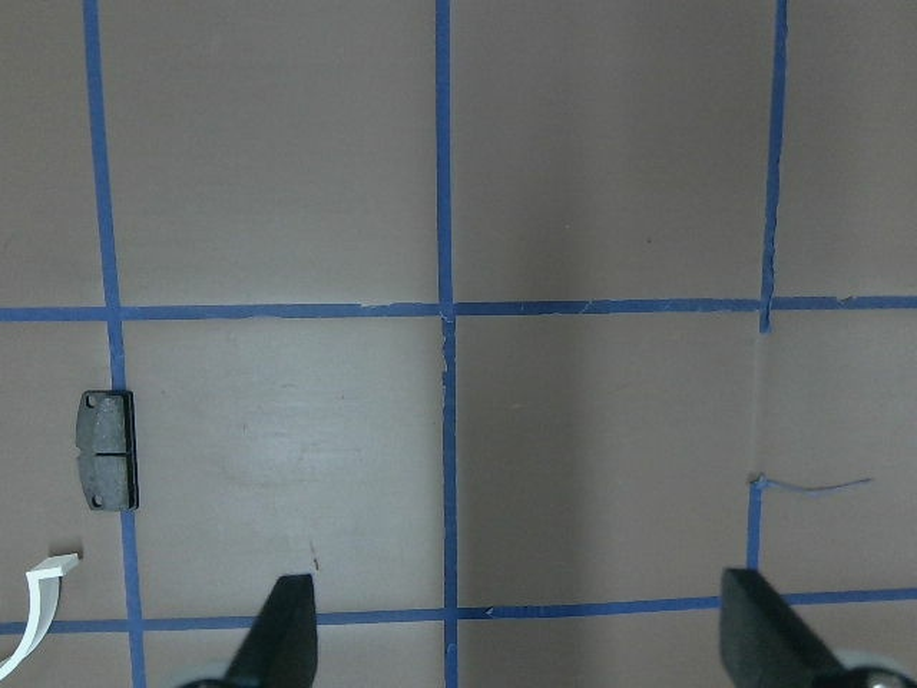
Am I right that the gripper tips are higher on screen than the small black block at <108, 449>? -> no
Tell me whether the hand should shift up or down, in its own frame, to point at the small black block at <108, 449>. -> down
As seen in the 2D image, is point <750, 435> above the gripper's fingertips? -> yes
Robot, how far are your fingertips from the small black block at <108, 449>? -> 419 mm
